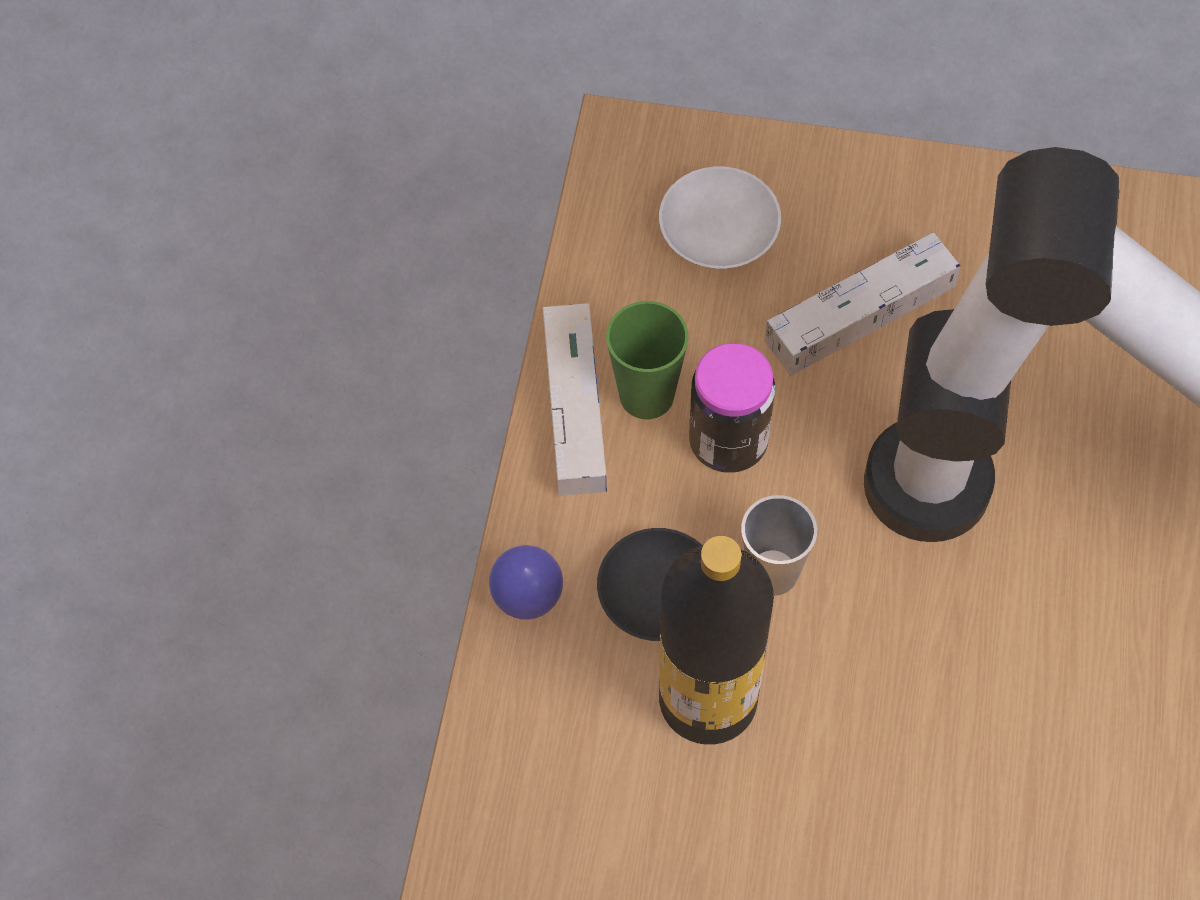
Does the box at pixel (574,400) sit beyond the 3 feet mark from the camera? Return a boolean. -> true
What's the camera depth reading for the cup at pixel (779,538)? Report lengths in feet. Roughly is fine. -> 6 feet
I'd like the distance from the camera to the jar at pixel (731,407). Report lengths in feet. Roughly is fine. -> 6 feet
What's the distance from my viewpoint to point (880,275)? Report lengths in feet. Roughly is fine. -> 6 feet
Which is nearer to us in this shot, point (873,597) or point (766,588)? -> point (766,588)
